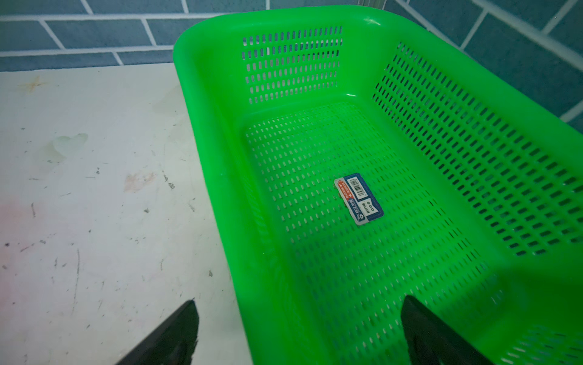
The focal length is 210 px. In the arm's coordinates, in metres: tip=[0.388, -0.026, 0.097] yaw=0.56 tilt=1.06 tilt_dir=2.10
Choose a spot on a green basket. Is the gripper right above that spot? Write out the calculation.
Green basket: pixel (205, 151)
Where the gripper would land: (286, 317)
Error right in the picture ≈ -0.049 m
Error up in the picture ≈ 0.069 m
Picture right, in the arm's axes = (cos(yaw), sin(yaw)) = (cos(0.56), sin(0.56)) = (0.847, 0.531)
Picture up, in the arm's axes = (-sin(yaw), cos(yaw)) = (-0.531, 0.847)
Move = error right × picture right + error up × picture up = -0.049 × (0.847, 0.531) + 0.069 × (-0.531, 0.847) = (-0.078, 0.032) m
Goal = tip + move = (0.388, -0.026) + (-0.078, 0.032) = (0.310, 0.006) m
Length of the move = √((-0.078)² + 0.032²) = 0.084 m
Lined up (within 0.02 m)? 0.084 ≥ 0.02, so no
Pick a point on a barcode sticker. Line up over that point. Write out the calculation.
Barcode sticker: pixel (359, 198)
Where the gripper would land: (286, 317)
Error right in the picture ≈ 0.076 m
Error up in the picture ≈ 0.100 m
Picture right, in the arm's axes = (cos(yaw), sin(yaw)) = (cos(0.56), sin(0.56)) = (0.847, 0.531)
Picture up, in the arm's axes = (-sin(yaw), cos(yaw)) = (-0.531, 0.847)
Move = error right × picture right + error up × picture up = 0.076 × (0.847, 0.531) + 0.100 × (-0.531, 0.847) = (0.011, 0.125) m
Goal = tip + move = (0.388, -0.026) + (0.011, 0.125) = (0.399, 0.099) m
Length of the move = √(0.011² + 0.125²) = 0.125 m
Lined up before moving (within 0.02 m)? 0.125 ≥ 0.02, so no
